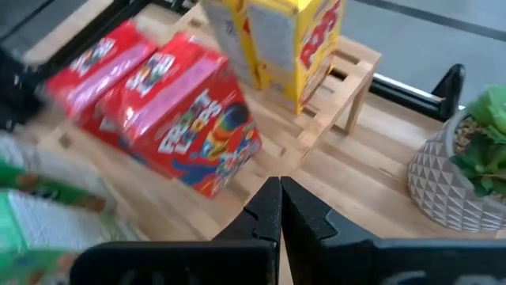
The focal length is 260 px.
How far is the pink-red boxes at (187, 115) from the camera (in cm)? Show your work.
Real size ≈ 7.4 cm
Edges: (145, 162), (230, 69)
Size in the image = sqrt((230 - 145)^2 + (162 - 69)^2) = 126 px
Distance from the camera = focal length * real size / size in the image = 260 * 7.4 / 126 = 15.3 cm
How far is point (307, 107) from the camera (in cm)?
26.4
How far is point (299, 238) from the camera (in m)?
0.074
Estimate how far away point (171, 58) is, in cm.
15.1
